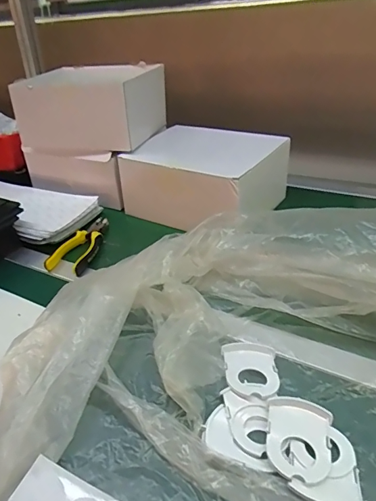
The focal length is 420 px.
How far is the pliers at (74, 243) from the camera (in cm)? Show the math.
Edge pixels: (49, 272), (105, 218)
Real span across the view: about 13.5 cm
Span in pixels = sqrt((105 - 49)^2 + (272 - 218)^2) = 78 px
Distance = focal length * real span / span in pixels = 420 * 13.5 / 78 = 72.7 cm
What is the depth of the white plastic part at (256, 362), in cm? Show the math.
Edge pixels: (225, 372), (277, 372)
Real span across the view: about 5.7 cm
Span in pixels = 277 - 225 = 52 px
Distance = focal length * real span / span in pixels = 420 * 5.7 / 52 = 46.0 cm
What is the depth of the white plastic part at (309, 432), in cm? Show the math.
Edge pixels: (304, 400), (305, 482)
Real span across the view: about 7.6 cm
Span in pixels = sqrt((305 - 304)^2 + (482 - 400)^2) = 82 px
Distance = focal length * real span / span in pixels = 420 * 7.6 / 82 = 38.9 cm
